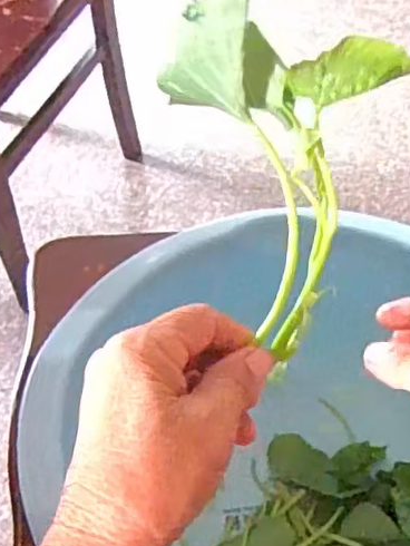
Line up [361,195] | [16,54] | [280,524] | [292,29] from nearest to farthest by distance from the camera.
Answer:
[280,524] → [16,54] → [361,195] → [292,29]

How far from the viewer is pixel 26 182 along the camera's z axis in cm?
135.8

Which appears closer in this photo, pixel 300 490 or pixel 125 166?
pixel 300 490

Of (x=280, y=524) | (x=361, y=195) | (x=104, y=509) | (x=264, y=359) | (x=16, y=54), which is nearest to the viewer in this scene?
(x=104, y=509)

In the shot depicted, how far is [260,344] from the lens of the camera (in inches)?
11.44

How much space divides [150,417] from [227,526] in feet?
1.08

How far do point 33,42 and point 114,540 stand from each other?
2.759 ft

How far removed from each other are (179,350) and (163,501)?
0.198 ft

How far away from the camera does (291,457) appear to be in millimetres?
540

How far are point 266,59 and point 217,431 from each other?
17.0 centimetres

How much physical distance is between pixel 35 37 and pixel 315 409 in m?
0.64

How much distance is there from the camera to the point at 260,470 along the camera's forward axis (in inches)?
22.01

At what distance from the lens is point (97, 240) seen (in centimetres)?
72.8

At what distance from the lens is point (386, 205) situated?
4.239 feet

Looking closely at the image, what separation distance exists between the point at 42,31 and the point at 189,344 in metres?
0.80

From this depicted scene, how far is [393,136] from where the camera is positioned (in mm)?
1414

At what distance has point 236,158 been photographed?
4.525 ft

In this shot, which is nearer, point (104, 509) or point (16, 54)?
point (104, 509)

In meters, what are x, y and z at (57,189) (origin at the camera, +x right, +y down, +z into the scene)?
(-0.289, -0.159, 1.351)

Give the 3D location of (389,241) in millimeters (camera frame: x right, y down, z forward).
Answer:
(140, -23, 514)

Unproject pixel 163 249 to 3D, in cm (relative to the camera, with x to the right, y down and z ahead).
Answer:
(-3.0, -1.6, 48.9)

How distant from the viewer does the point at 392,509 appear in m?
0.49

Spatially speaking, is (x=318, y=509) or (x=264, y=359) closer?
(x=264, y=359)
